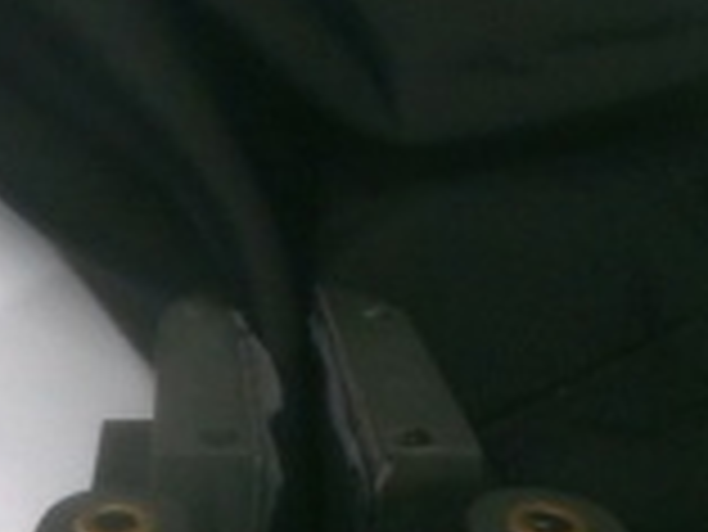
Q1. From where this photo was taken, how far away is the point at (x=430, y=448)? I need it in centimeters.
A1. 7.6 centimeters or so.

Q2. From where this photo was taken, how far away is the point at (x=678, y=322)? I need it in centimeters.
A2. 17.4 centimeters or so.

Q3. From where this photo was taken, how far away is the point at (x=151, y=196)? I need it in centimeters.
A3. 12.6 centimeters or so.

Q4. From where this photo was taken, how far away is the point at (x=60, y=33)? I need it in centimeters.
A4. 12.5 centimeters or so.

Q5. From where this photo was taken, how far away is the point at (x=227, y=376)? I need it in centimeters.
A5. 8.7 centimeters or so.

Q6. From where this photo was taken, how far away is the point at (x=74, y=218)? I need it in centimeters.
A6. 12.4 centimeters or so.

